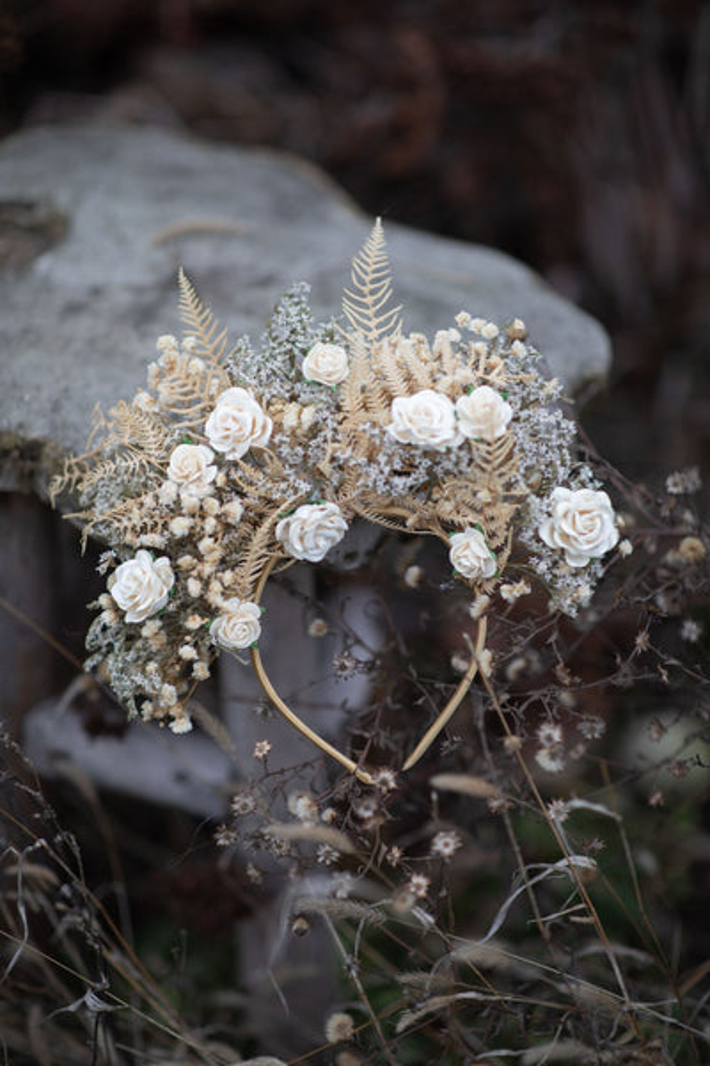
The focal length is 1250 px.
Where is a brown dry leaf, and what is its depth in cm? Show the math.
Location: (464, 784)
Edges: (430, 779), (497, 791)
Size in pixels = sqrt((497 - 430)^2 + (791 - 779)^2) = 68 px
Actual size ≈ 3.8 cm
Depth = focal length * actual size / size in pixels = 1250 * 3.8 / 68 = 69.9 cm
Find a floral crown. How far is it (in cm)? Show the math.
Location: (320, 473)
Edges: (86, 537), (565, 420)
Size in pixels = sqrt((565 - 86)^2 + (537 - 420)^2) = 493 px
Actual size ≈ 27.8 cm
Depth = focal length * actual size / size in pixels = 1250 * 27.8 / 493 = 70.5 cm
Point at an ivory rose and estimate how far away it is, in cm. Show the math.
Location: (581, 525)
Edges: (565, 489), (593, 558)
Size in pixels = sqrt((593 - 565)^2 + (558 - 489)^2) = 74 px
Actual size ≈ 4.1 cm
Depth = focal length * actual size / size in pixels = 1250 * 4.1 / 74 = 69.3 cm
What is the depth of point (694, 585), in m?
0.753
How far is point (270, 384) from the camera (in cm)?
72.0
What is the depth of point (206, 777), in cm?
96.8
